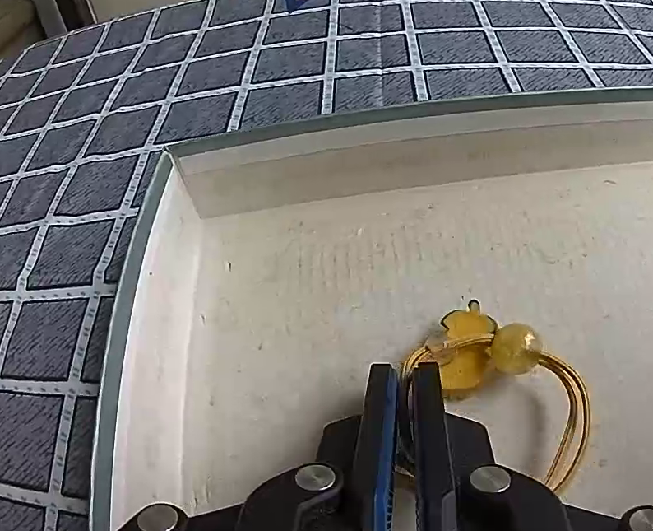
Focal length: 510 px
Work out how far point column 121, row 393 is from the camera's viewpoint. 11.5 centimetres
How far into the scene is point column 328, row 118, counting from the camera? 16.1 centimetres
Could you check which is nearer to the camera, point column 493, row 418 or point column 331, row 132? point column 493, row 418
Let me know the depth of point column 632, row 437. 11.0 centimetres
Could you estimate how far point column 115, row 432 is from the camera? 10.8 centimetres
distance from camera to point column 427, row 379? 10.8 centimetres
